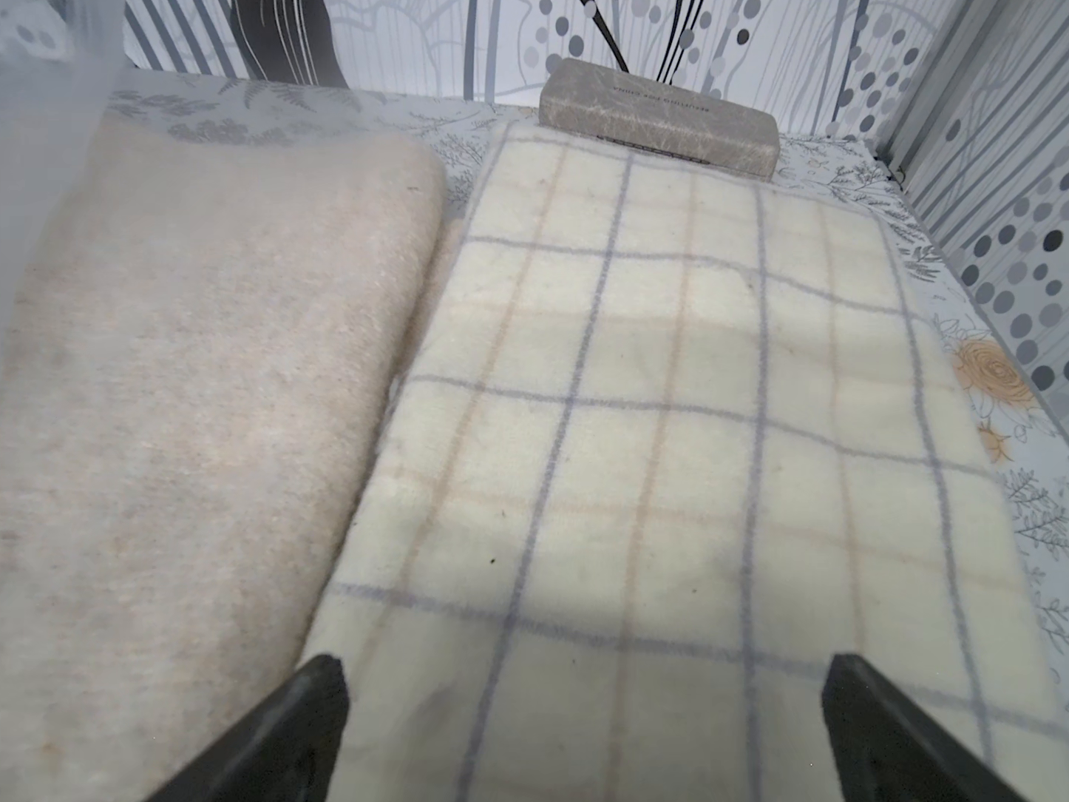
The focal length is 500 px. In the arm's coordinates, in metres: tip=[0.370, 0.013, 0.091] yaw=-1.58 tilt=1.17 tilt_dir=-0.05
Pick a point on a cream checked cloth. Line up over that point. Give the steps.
Cream checked cloth: pixel (650, 456)
Spot straight below the gripper: (574, 715)
Gap right in the image ≈ 0.022 m
Gap up in the image ≈ 0.067 m
Image right, in the arm's axes = (cos(yaw), sin(yaw)) = (cos(-1.58), sin(-1.58)) = (-0.009, -1.000)
Image up, in the arm's axes = (-sin(yaw), cos(yaw)) = (1.000, -0.009)
Move = gap right · image right + gap up · image up = 0.022 · (-0.009, -1.000) + 0.067 · (1.000, -0.009) = (0.067, -0.023) m
Target = tip + move = (0.370, 0.013) + (0.067, -0.023) = (0.437, -0.010) m
Length of the move = √(0.067² + (-0.023)²) = 0.071 m
Lined up before moving (within 0.02 m)? 0.071 ≥ 0.02, so no
